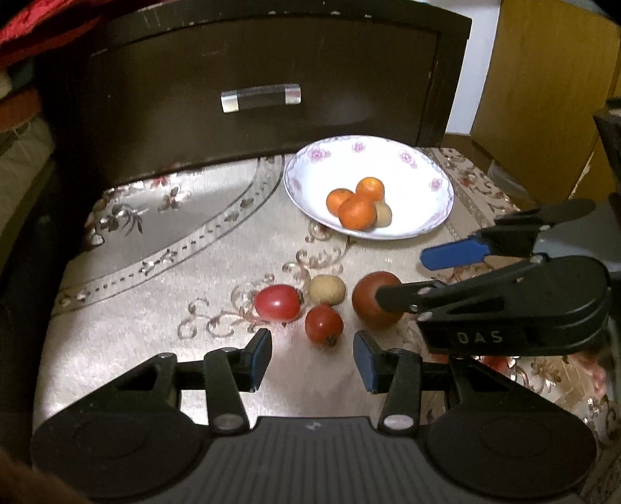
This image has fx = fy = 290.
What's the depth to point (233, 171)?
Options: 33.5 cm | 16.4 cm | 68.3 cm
33.5 cm
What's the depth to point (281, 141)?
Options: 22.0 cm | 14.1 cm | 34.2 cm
34.2 cm
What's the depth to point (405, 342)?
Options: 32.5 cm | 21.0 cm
21.0 cm
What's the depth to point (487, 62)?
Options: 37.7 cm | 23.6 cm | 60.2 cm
60.2 cm
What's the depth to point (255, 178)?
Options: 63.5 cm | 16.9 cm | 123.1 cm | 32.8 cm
32.8 cm
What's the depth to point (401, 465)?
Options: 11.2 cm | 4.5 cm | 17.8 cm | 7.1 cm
4.5 cm
